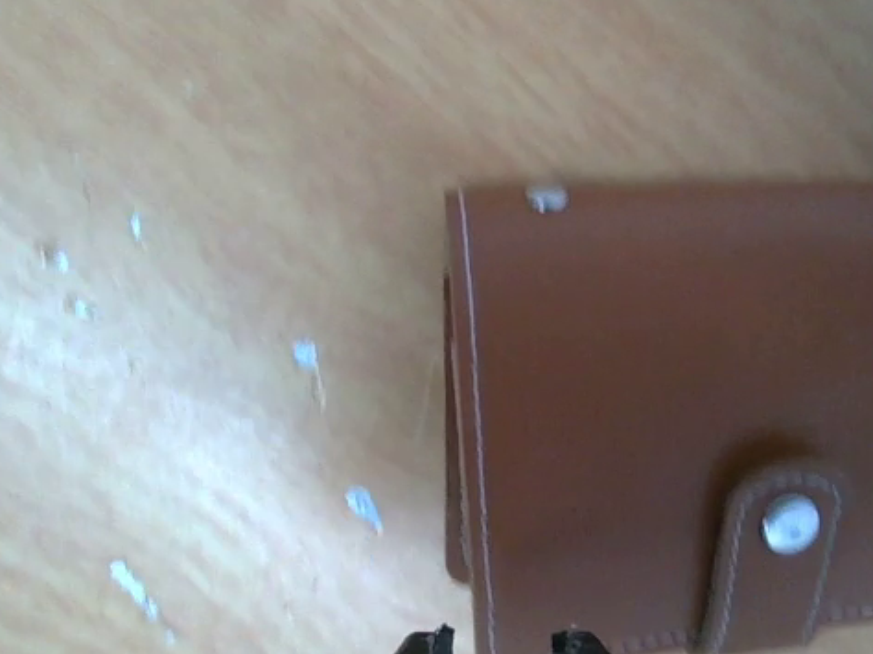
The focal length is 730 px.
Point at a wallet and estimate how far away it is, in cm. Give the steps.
Pixel: (754, 413)
Edge pixels: (764, 184), (774, 646)
Size in pixels = √((774 − 764)² + (646 − 184)²) = 462 px
Real size ≈ 7.8 cm
Depth = focal length × real size ÷ size in pixels = 730 × 7.8 ÷ 462 = 12.3 cm
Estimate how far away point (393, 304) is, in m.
0.12
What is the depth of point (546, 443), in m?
0.11
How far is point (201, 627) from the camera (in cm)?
13.7
